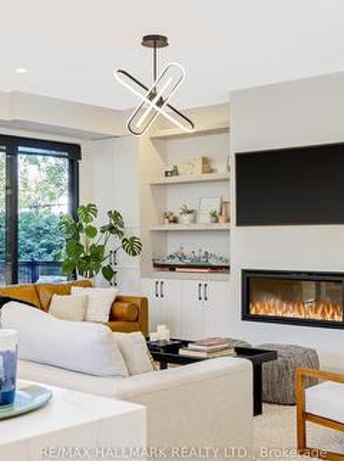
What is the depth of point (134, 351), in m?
3.145
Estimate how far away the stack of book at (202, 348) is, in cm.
455.5
